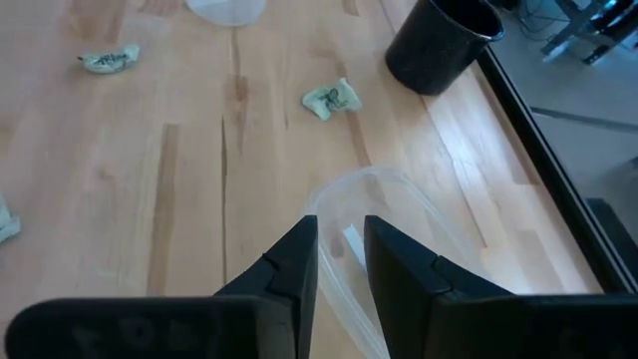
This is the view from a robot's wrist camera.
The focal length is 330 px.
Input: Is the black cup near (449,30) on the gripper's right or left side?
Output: Right.
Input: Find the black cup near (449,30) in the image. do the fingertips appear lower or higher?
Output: Lower.
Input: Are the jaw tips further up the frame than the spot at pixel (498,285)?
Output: Yes.
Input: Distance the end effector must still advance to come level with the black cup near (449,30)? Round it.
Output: Roughly 25 centimeters.
